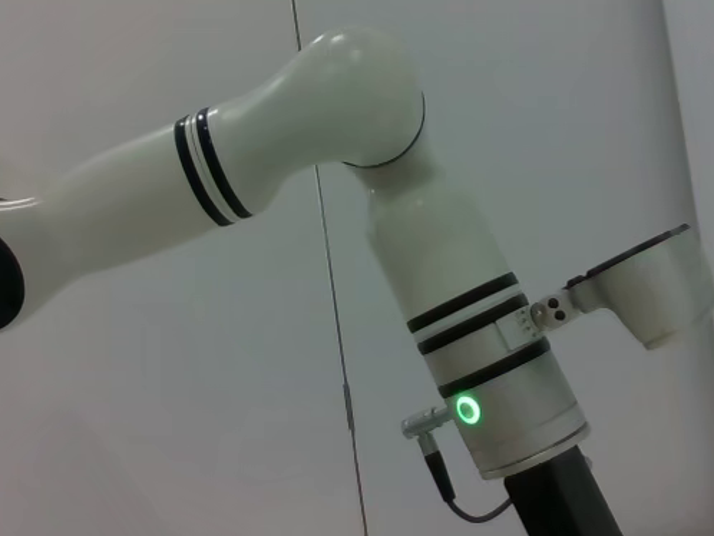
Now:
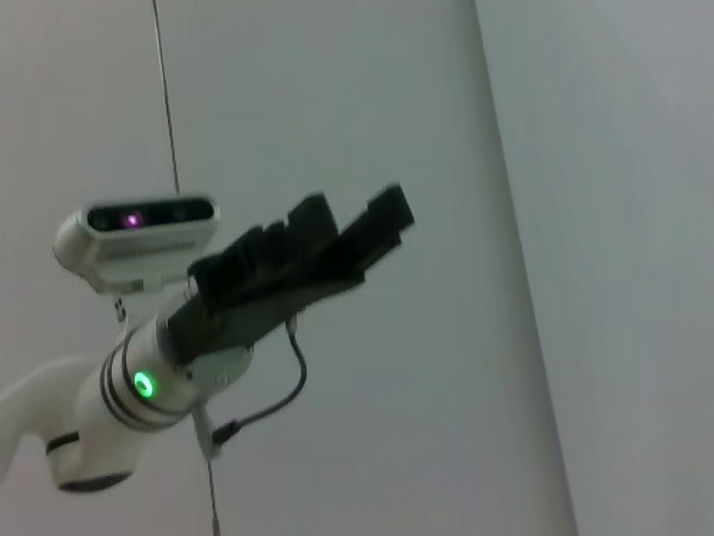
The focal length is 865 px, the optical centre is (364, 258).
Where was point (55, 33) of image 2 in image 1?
out of view
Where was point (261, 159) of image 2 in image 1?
[386, 11]
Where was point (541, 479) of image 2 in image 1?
[689, 351]
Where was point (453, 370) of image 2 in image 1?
[595, 237]
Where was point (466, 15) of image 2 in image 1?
out of view
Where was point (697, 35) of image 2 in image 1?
out of view
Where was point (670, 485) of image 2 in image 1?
out of view
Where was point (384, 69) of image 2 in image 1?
out of view
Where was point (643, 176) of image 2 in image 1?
out of view
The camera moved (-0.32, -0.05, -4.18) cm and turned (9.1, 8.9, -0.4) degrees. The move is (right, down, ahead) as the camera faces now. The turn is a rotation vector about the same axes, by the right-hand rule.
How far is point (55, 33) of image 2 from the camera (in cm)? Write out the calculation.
In image 1: out of view, so can't triangulate
Estimated depth ≈ 84.5 cm
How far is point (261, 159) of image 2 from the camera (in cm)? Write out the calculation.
In image 1: (386, 11)
Lens distortion: small
With the camera's turn undone = (386, 11) rotated by (-9.1, -8.9, 0.4) degrees = (253, 153)
Disparity in x = 253 - 261 = -8 px, too small to triangulate
Estimated depth ≈ 88.3 cm
